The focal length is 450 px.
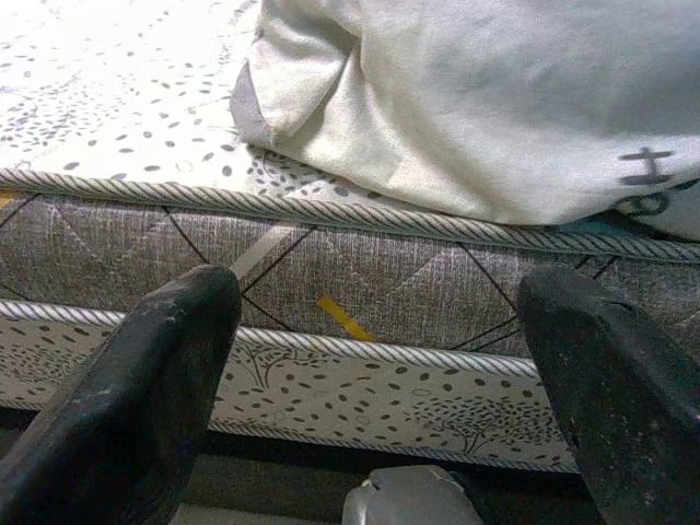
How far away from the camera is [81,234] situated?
0.214m

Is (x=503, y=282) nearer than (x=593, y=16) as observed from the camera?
No

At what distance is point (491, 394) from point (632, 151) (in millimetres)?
148

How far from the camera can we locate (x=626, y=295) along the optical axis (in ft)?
0.661

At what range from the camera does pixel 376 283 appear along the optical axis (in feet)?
0.701

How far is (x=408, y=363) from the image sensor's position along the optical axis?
0.758 ft

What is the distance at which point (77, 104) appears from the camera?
0.263 m

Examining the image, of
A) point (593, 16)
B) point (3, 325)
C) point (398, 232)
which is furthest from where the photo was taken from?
point (3, 325)

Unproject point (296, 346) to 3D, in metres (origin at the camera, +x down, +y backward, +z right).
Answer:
(0.043, -0.228, -0.029)

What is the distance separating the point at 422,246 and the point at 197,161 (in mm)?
123

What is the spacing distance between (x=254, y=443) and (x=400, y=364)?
16.9cm

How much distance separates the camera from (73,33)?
0.336 metres

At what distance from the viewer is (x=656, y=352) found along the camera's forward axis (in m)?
0.062

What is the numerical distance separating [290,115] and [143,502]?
7.73 inches

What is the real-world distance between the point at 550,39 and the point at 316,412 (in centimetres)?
24.5

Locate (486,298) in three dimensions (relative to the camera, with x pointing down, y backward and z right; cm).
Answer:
(1.7, -21.1, 6.2)

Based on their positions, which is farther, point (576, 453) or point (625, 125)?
point (625, 125)

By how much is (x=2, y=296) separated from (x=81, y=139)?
0.092 m

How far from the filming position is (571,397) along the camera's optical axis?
7.8cm

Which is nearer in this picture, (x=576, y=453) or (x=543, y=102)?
(x=576, y=453)

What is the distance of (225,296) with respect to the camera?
9.4 centimetres

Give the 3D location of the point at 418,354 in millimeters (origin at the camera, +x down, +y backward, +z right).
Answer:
(48, -229, 33)

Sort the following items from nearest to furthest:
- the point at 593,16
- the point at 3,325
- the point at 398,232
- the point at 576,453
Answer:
the point at 576,453 → the point at 593,16 → the point at 398,232 → the point at 3,325
